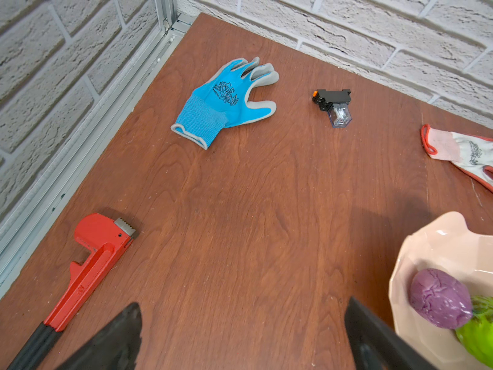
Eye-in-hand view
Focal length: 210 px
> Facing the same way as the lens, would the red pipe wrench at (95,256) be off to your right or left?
Left
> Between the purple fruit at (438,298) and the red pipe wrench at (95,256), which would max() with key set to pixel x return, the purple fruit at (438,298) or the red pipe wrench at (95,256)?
The purple fruit
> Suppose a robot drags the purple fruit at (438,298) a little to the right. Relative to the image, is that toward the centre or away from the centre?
Away from the centre
